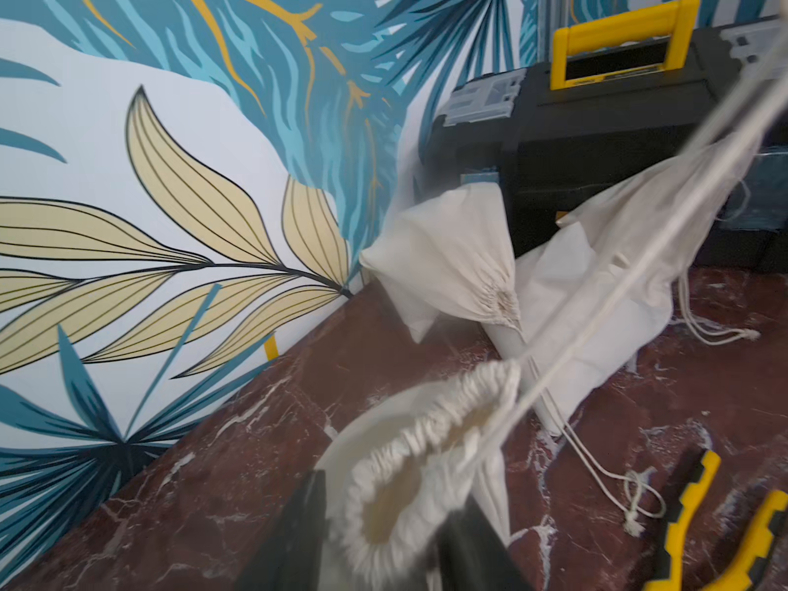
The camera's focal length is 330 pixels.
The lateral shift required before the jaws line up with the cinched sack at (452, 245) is 0.080 meters to the right.
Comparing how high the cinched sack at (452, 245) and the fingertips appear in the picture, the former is higher.
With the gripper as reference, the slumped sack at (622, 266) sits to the right.
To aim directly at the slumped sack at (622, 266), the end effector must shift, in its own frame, down.
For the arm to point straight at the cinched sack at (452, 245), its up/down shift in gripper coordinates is 0.027 meters down.
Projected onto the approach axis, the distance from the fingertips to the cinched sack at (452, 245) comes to 0.274 meters.
